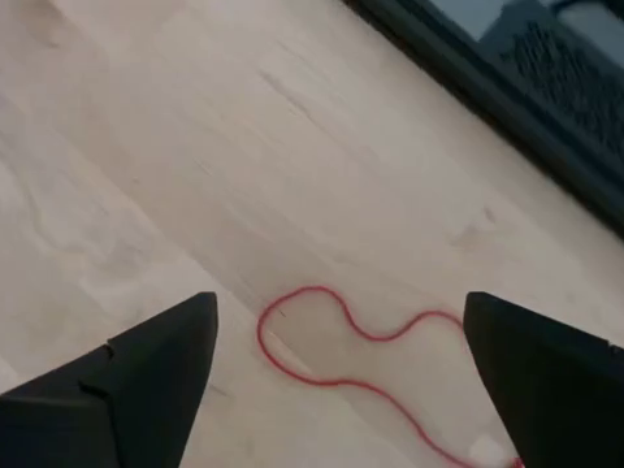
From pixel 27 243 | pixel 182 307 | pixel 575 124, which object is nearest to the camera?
pixel 182 307

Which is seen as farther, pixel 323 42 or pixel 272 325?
pixel 323 42

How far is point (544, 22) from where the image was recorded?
23.8 cm

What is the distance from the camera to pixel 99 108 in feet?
0.70

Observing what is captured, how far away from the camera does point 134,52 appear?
0.22 meters

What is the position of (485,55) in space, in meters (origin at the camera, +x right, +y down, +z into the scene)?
(0.091, -0.093, 0.222)

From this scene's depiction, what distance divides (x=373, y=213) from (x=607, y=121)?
0.468 ft

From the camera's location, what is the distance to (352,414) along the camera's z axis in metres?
0.20

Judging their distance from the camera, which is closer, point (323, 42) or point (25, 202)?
point (25, 202)

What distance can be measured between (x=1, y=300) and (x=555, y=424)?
0.22 meters

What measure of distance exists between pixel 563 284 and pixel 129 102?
244mm

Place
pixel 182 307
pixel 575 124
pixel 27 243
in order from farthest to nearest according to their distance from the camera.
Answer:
pixel 575 124, pixel 27 243, pixel 182 307

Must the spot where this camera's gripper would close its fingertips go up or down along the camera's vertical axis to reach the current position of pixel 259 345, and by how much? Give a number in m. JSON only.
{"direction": "down", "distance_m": 0.034}

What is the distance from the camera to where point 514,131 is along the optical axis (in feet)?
0.76

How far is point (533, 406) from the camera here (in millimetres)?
81

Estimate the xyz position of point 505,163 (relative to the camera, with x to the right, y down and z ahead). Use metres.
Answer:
(0.103, -0.038, 0.228)

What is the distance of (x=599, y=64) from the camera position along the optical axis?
24.0cm

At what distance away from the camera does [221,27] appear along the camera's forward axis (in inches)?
8.89

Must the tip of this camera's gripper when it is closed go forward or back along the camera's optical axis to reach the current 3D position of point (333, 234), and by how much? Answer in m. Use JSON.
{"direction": "forward", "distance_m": 0.104}

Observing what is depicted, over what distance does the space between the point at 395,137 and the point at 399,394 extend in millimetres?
131

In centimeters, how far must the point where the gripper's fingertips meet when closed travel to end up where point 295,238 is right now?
10.5

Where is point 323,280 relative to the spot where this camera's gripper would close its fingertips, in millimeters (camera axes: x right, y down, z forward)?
(-2, 4, 100)

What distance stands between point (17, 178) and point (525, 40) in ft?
0.91

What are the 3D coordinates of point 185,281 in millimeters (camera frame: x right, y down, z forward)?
(-62, 23, 203)

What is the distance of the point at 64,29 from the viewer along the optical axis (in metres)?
0.22

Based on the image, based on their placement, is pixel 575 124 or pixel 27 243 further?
pixel 575 124
